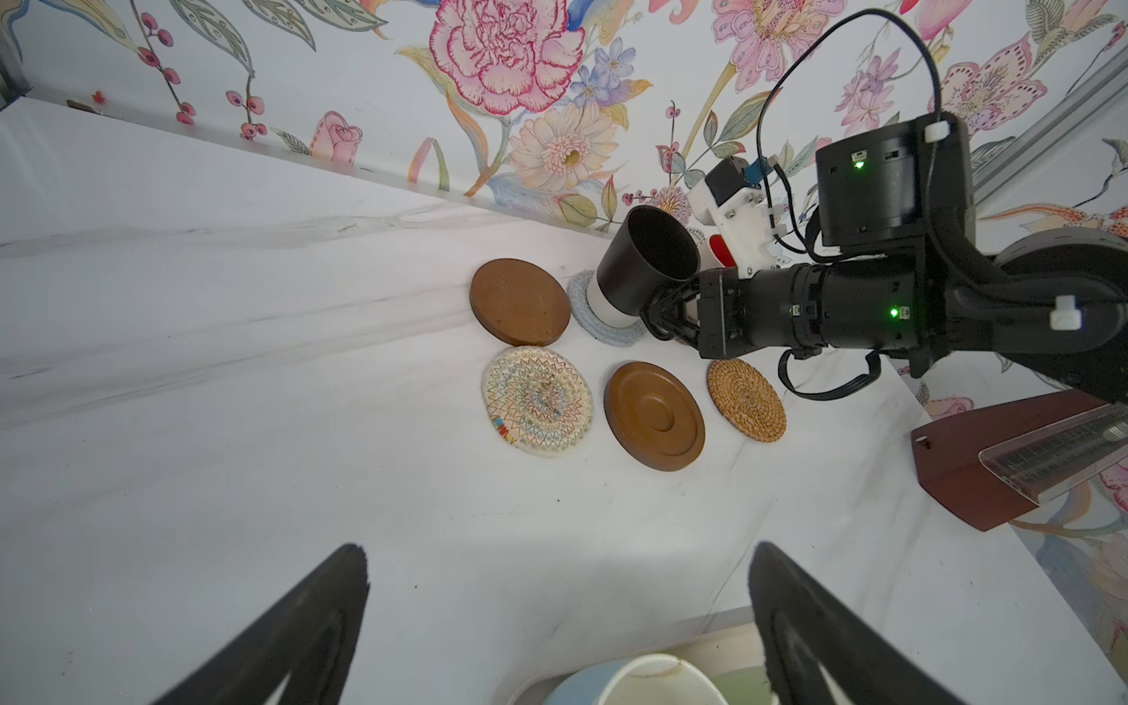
Operator: Which direction, right or left, would a camera pan that heads toward the tan coaster at pixel (x=746, y=400)?
(A) left
(B) right
Robot: (B)
Operator: Rotating the image by a half turn, which half holds the tan coaster at pixel (x=746, y=400), right or left?
(A) left
(B) right
Robot: (A)
